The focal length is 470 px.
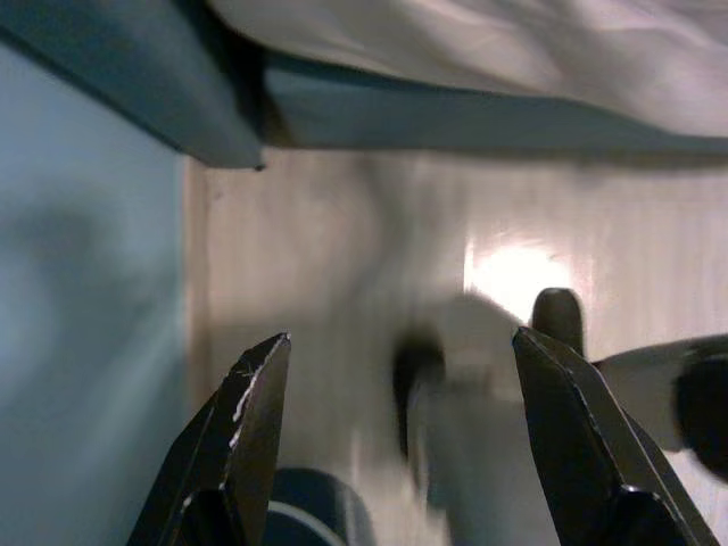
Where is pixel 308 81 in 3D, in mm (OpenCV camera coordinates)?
(-52, -170, 411)

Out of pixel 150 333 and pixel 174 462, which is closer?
pixel 174 462

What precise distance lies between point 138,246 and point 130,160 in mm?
89

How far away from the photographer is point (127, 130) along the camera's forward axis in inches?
18.07

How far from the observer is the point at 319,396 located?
2.264 feet

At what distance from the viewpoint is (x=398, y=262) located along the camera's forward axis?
2.237 ft

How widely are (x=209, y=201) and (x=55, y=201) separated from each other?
28.6 cm

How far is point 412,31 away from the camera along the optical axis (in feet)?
0.957

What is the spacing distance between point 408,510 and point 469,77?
601 millimetres

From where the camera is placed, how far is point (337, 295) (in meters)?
0.689

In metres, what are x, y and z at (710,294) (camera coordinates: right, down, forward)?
(0.490, 0.032, 0.650)

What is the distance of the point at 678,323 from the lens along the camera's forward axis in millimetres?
651

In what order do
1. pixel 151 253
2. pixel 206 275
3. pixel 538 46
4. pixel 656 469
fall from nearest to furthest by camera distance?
pixel 656 469
pixel 538 46
pixel 151 253
pixel 206 275

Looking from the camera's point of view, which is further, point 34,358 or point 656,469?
point 34,358

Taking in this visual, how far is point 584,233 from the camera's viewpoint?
26.24 inches

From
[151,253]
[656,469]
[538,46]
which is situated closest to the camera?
[656,469]

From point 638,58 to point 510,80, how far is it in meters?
0.082

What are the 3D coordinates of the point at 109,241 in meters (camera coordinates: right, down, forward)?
(-0.247, -0.029, 0.439)

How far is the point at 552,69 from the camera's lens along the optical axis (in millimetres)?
317

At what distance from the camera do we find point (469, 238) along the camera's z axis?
676 mm

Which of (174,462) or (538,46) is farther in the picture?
(538,46)

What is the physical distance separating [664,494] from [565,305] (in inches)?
24.93

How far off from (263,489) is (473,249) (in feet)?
2.022
